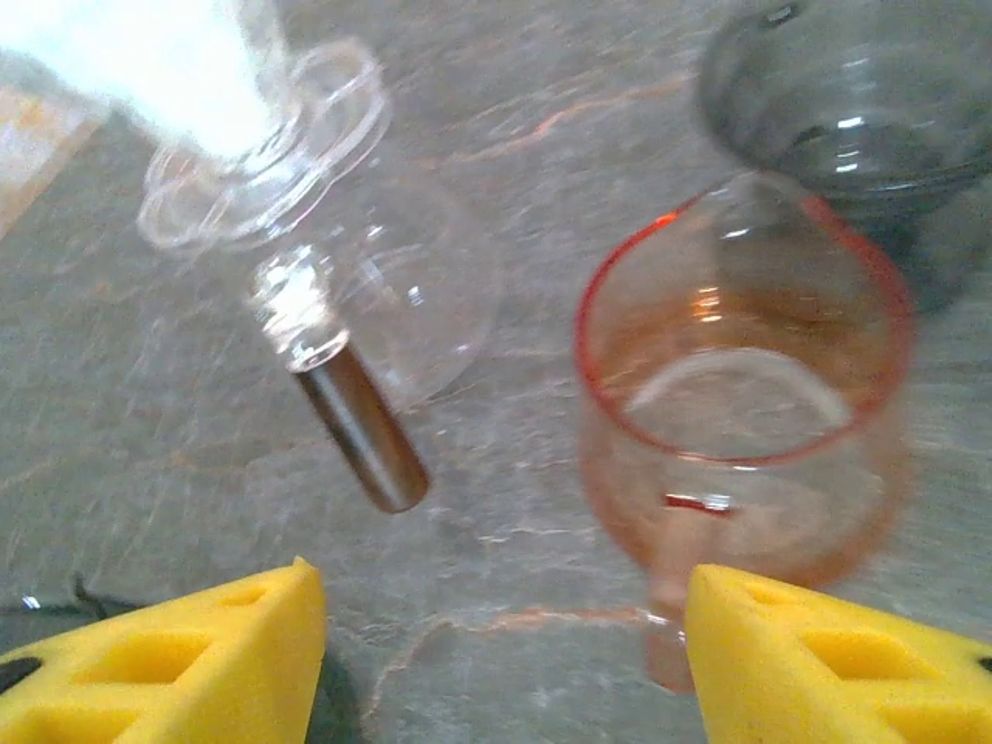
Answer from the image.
> If the filter located at (171,55) tows the steel handle located at (360,427) behind it, which way is the pair heading in the image, left or right?
Left
> Sliding the steel handle located at (360,427) away from the filter located at (171,55)? Push it left or right, as the camera sees it?
Right
> If a loop walks image rows from top to bottom, which of the filter located at (171,55) or the steel handle located at (360,427) does it hit first?
The filter
